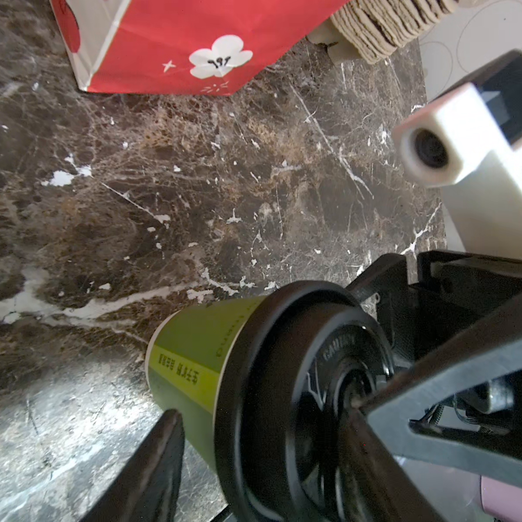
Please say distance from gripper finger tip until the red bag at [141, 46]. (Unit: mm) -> 158 millimetres
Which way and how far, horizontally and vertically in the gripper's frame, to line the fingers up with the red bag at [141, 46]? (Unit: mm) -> 54 millimetres to the left, 110 millimetres up
